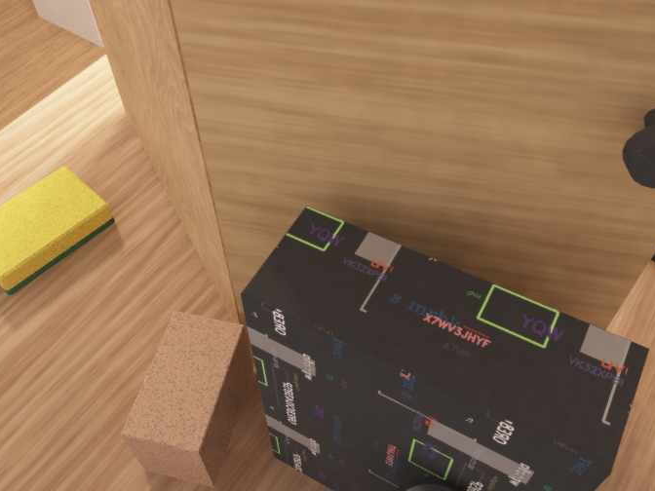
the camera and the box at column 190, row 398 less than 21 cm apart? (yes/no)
no
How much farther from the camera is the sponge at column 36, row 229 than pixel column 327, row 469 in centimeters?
about 13.9 cm
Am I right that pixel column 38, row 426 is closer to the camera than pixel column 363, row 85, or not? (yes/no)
no
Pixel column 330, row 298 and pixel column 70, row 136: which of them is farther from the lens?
pixel column 70, row 136
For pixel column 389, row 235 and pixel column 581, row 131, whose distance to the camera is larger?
pixel column 389, row 235
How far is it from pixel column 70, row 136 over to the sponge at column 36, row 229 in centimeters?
about 14.4 cm
